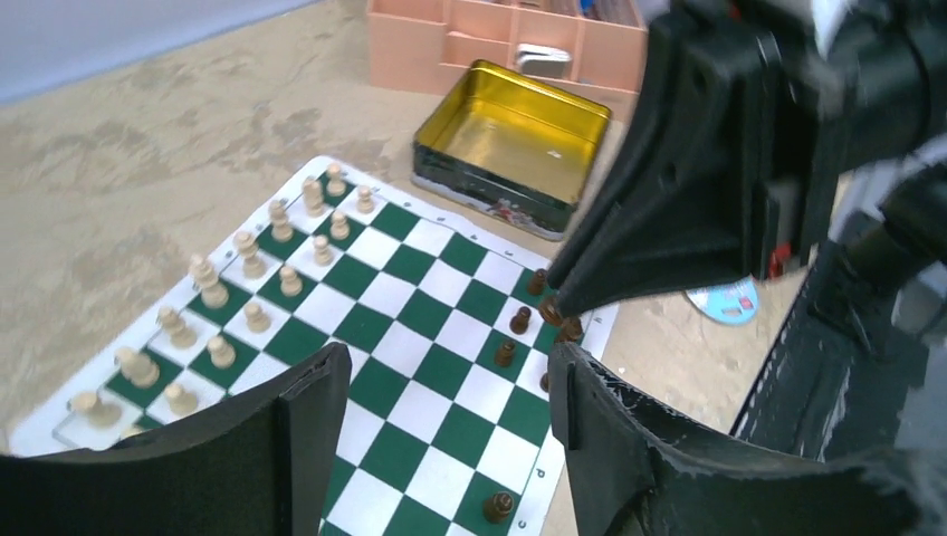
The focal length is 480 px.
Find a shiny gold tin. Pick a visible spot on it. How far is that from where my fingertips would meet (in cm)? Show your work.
Where the fingertips would meet: at (455, 354), depth ≈ 14.8 cm
Shiny gold tin: at (507, 140), depth ≈ 55.1 cm
Ahead = object depth - fingertip depth = 55.1 - 14.8 = 40.3 cm
Right of the fingertips ≈ 3.9 cm
Down from the fingertips ≈ -17.7 cm
Distance = √(ahead² + right² + down²) = √(40.3² + 3.9² + (-17.7)²) = 44.2 cm
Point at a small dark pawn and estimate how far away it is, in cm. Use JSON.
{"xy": [498, 505], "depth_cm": 31.7}
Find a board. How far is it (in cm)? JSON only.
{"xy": [415, 296], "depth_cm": 41.5}
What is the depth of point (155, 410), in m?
0.329
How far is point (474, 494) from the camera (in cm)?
33.3
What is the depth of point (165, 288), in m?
0.383
